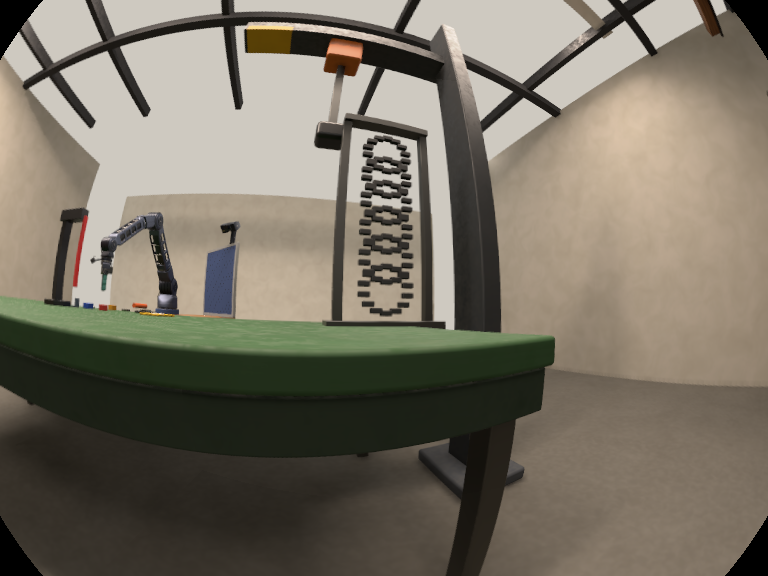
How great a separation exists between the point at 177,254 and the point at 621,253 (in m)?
9.669

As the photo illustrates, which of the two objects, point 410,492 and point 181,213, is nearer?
point 410,492

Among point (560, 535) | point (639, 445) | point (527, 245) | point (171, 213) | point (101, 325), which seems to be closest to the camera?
point (101, 325)

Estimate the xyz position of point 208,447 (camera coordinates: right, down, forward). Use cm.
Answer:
(-22.5, 20.4, 25.1)

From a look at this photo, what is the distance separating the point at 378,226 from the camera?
804.7cm

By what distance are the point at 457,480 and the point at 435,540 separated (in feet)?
1.223

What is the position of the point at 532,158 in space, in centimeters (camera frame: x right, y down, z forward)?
(273.4, -238.4, 403.7)

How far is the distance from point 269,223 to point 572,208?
720.3cm

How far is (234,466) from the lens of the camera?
1.118m

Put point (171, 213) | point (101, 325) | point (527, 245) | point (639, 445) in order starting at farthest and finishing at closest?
point (171, 213) → point (527, 245) → point (639, 445) → point (101, 325)

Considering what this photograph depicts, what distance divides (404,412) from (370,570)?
2.671 ft

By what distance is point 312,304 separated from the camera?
23.648ft

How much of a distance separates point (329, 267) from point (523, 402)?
731.2cm

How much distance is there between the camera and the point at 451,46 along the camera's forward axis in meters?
1.402

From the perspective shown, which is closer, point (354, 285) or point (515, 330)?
point (515, 330)

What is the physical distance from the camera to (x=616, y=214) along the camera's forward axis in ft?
8.497

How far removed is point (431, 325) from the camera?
109.6 centimetres

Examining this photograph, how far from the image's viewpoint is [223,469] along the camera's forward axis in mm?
1058

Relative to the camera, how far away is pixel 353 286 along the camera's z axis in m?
7.625

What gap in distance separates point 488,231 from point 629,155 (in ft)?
10.870

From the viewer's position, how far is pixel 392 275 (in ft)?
26.360

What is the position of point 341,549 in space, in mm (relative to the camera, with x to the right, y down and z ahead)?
(-156, 963, 648)

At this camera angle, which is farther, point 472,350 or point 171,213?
point 171,213
